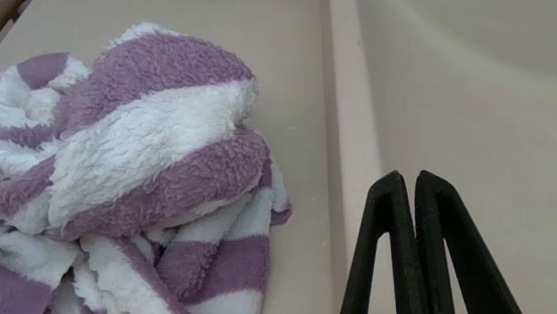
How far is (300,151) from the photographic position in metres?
0.293

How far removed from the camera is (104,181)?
187 millimetres

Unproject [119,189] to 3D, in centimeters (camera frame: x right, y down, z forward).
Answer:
(-5.4, 1.2, 18.9)

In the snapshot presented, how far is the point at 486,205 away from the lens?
318 mm

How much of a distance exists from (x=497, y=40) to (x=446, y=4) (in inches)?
2.08

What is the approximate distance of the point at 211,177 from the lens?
19.8 centimetres

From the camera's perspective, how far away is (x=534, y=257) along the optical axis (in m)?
0.291

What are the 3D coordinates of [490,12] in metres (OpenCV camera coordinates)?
(0.167, -0.114, 0.401)

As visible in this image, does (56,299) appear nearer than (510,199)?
Yes

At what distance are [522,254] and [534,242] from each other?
0.014m

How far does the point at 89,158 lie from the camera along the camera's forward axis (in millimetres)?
186

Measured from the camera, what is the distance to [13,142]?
21.2 cm

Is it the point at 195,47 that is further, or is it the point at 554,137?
the point at 554,137

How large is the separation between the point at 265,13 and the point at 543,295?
0.286m

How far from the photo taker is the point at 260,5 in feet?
1.409

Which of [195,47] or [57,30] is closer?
[195,47]

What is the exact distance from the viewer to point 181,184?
194 millimetres

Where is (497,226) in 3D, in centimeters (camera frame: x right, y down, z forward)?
(13.7, 4.3, 30.8)

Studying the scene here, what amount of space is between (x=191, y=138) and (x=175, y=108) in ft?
0.042

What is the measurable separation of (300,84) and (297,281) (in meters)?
0.155

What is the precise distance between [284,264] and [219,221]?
3.5 centimetres
